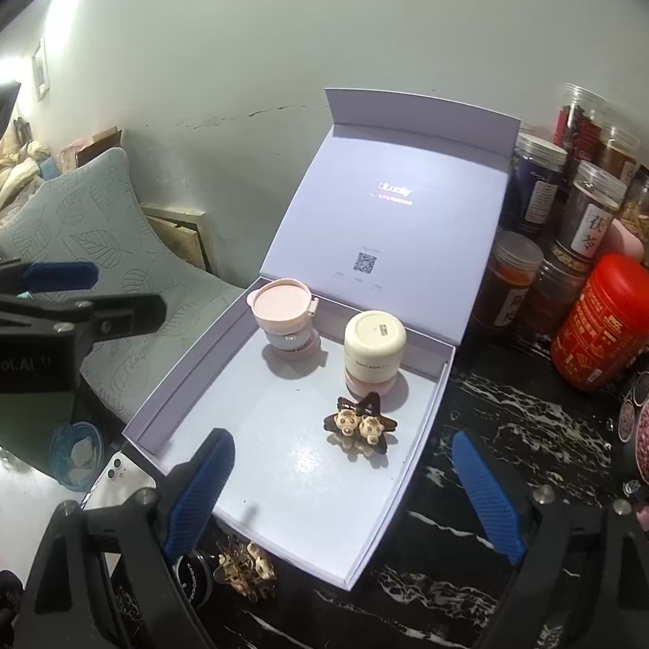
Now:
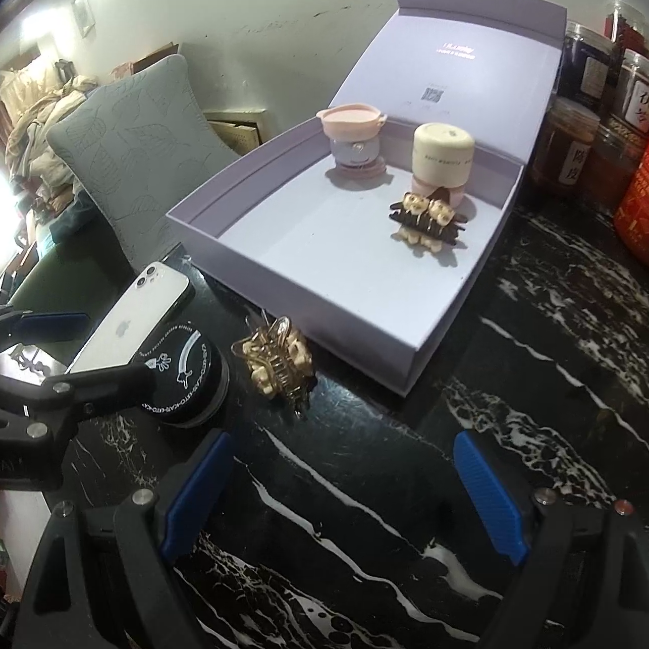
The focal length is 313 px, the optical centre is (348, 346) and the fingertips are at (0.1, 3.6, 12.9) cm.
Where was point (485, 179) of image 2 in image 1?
[418, 356]
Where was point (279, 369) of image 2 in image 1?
[250, 576]
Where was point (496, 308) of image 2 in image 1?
[424, 499]
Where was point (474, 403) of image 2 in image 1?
[403, 582]
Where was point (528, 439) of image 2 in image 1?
[449, 599]
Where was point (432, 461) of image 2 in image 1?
[374, 624]
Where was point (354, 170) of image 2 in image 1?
[289, 353]
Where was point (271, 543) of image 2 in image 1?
out of view
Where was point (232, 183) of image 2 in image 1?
[175, 386]
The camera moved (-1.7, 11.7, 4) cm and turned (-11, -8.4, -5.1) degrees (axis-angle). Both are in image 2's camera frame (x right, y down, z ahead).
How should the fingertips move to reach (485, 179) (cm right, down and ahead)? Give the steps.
Same point in image 1: (418, 356)
Lens distortion: too large to triangulate
Depth ≈ 23.6 cm
Right of the camera ≈ 12.6 cm
Down from the camera ≈ -15.2 cm
Offset = (right, down, depth) − fingertips = (12.6, -15.2, 23.6) − (0.1, 3.6, 12.9) = (12.5, -18.8, 10.7) cm
Between the fingers? no
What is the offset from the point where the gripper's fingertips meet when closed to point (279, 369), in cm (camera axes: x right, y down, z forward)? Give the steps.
Same point in image 1: (250, 576)
Lens distortion: too large to triangulate
Depth ≈ 18.7 cm
Right of the camera = (x − centre x) × depth ÷ focal length = (279 − 348) × 18.7 ÷ 313 = -4.1 cm
Down from the camera = (y − centre y) × depth ÷ focal length = (369 − 346) × 18.7 ÷ 313 = 1.4 cm
Offset = (right, down, depth) − fingertips = (-4.1, 1.4, 18.7) − (0.1, 3.6, 12.9) = (-4.2, -2.2, 5.8) cm
Between the fingers? no
